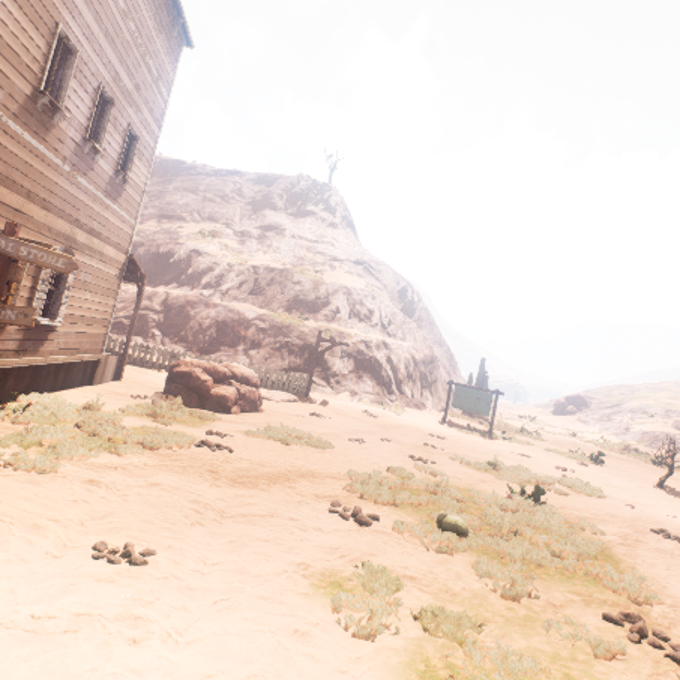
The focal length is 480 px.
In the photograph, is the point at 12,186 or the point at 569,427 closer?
the point at 12,186

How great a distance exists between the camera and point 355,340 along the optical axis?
88.9ft

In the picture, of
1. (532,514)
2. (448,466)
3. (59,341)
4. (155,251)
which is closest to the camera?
(532,514)

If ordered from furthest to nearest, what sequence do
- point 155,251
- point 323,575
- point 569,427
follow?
point 569,427 → point 155,251 → point 323,575

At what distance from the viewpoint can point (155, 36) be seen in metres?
13.0

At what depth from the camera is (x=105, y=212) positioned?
12.7 metres

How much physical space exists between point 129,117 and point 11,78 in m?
5.03

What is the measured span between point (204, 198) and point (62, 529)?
45707mm

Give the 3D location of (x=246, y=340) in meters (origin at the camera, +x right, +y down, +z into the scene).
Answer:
(-4.56, -0.06, 24.77)

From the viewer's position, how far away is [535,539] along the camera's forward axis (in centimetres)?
818

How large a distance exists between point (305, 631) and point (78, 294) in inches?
418

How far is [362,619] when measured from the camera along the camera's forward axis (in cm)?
483

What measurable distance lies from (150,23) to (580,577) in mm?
15451

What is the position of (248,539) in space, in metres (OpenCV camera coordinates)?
(-1.10, 2.47, 6.25)

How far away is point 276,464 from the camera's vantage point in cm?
983

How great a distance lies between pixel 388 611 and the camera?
16.3 ft

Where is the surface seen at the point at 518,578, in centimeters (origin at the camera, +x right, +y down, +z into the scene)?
(235, 309, 622)

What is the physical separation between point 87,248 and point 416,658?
11564mm

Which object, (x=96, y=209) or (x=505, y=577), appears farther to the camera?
(x=96, y=209)

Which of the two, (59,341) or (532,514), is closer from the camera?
(532,514)

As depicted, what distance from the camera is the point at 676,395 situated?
47970 mm

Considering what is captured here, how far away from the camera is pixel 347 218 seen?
5294cm

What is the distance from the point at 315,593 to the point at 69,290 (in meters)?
9.63
